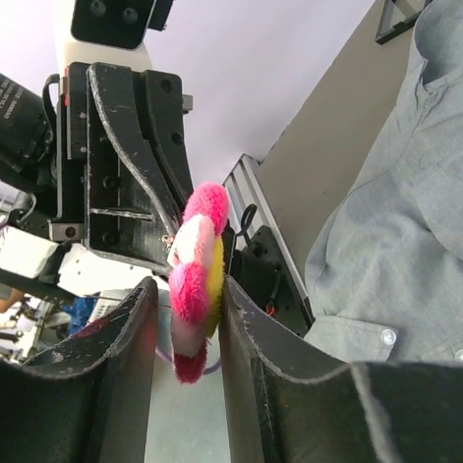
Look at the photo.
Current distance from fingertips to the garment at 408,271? Roughly 23.3 centimetres
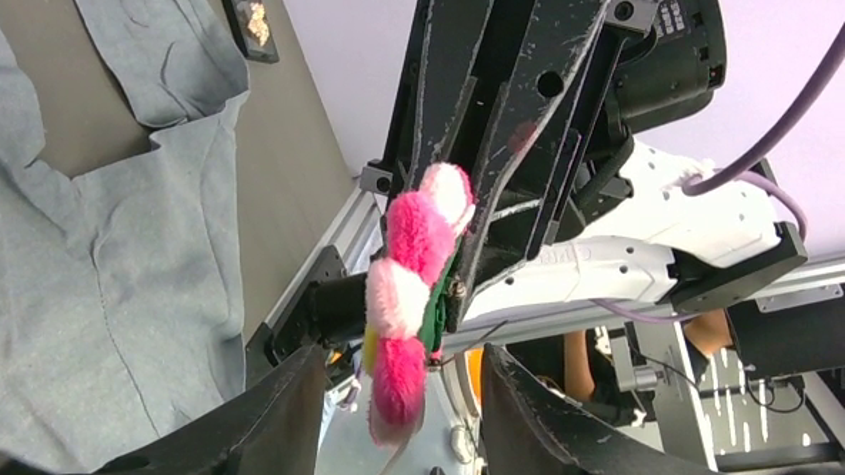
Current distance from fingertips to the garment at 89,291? Roughly 22.8 centimetres
